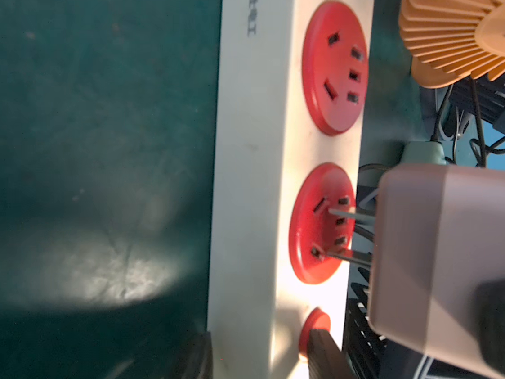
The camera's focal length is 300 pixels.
Determine whether the pink plug at (488, 260) is within 2.6 cm of the end-effector fingertips.
Options: Yes | No
=> No
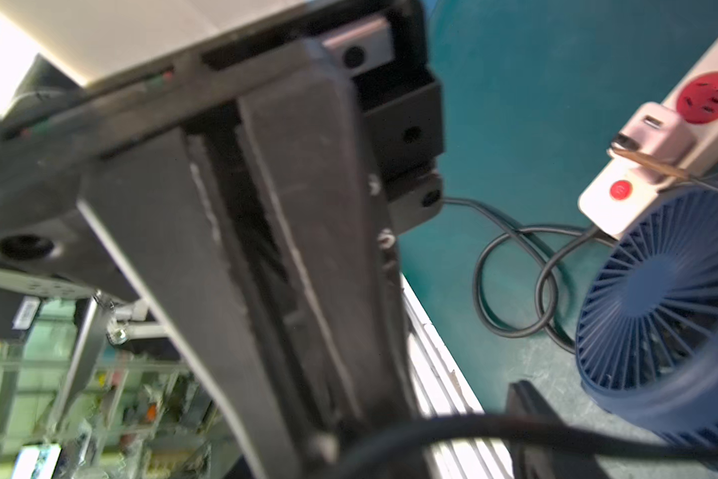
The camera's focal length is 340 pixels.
Determine whether the pale adapter at (655, 136) is within 30 cm of the end-effector fingertips.
Options: Yes | No
=> Yes
